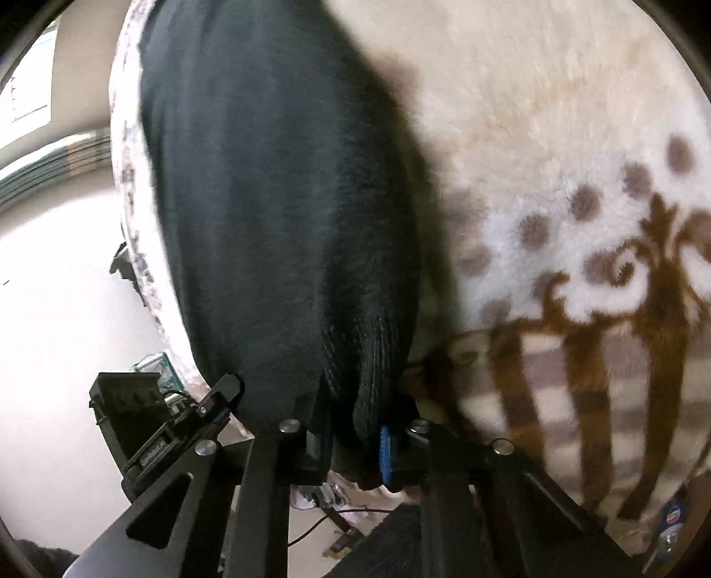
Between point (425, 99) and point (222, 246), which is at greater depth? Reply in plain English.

Looks like point (222, 246).

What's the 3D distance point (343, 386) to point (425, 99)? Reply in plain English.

Around 11.7 centimeters.

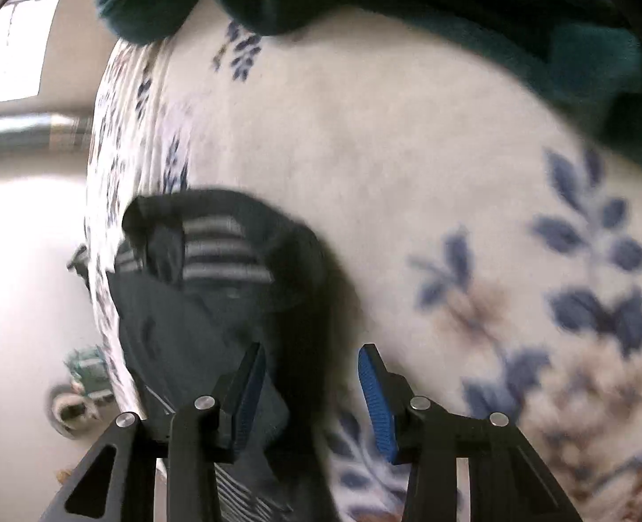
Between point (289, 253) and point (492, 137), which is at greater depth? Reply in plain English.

Looks like point (289, 253).

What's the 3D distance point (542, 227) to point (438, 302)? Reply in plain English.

Around 6.1 centimeters.

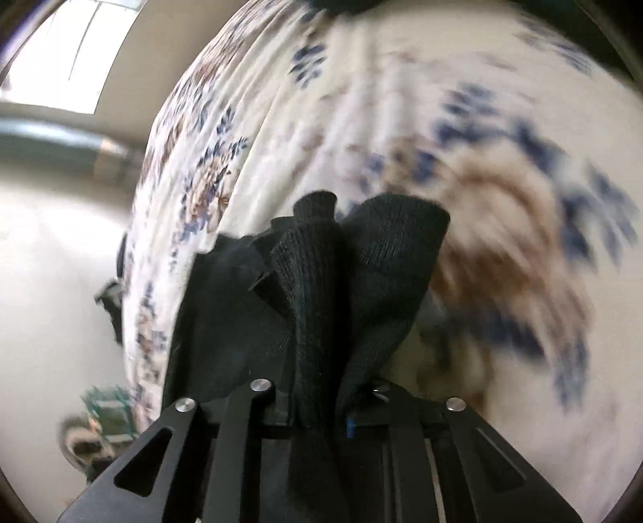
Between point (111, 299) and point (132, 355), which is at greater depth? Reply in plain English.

Looks like point (111, 299).

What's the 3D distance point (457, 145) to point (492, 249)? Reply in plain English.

Around 7.5 centimeters.

